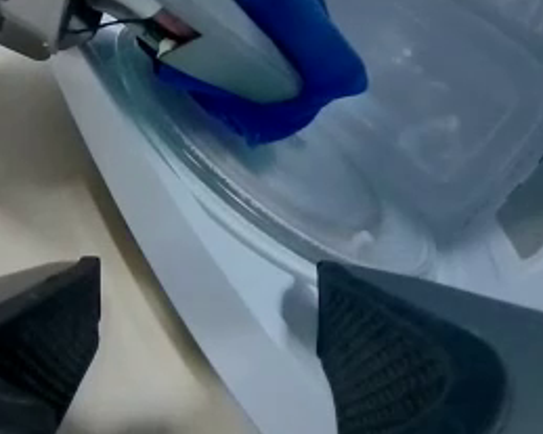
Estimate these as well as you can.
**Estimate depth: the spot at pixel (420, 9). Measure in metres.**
The spot at pixel (420, 9) appears at a camera distance of 0.265 metres.

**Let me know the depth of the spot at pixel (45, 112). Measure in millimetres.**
In camera coordinates, the spot at pixel (45, 112) has a depth of 148 millimetres.

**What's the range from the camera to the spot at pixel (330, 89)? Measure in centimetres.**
From the viewpoint of this photo, the spot at pixel (330, 89) is 14.8 centimetres away.

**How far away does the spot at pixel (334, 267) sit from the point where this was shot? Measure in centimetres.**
The depth of the spot at pixel (334, 267) is 7.6 centimetres.

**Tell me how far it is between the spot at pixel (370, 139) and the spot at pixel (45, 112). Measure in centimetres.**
The spot at pixel (370, 139) and the spot at pixel (45, 112) are 29.4 centimetres apart.

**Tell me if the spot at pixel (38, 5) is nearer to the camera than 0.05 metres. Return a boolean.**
false

